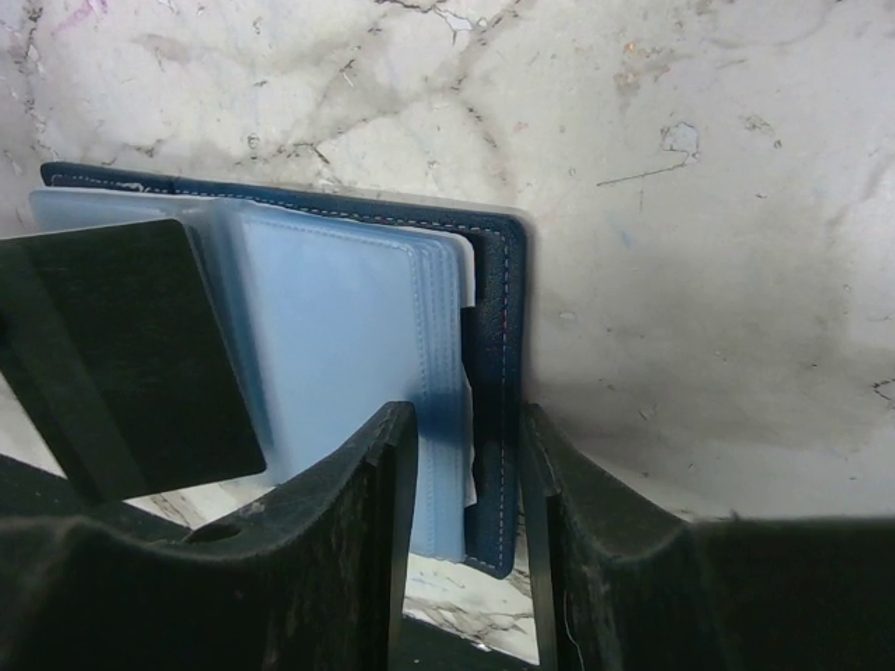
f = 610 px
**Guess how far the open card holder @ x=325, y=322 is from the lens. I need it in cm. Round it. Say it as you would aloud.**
Fifteen centimetres

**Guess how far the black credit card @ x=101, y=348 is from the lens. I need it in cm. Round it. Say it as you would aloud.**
Sixteen centimetres

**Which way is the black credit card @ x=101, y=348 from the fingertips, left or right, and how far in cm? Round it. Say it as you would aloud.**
Nine centimetres to the left

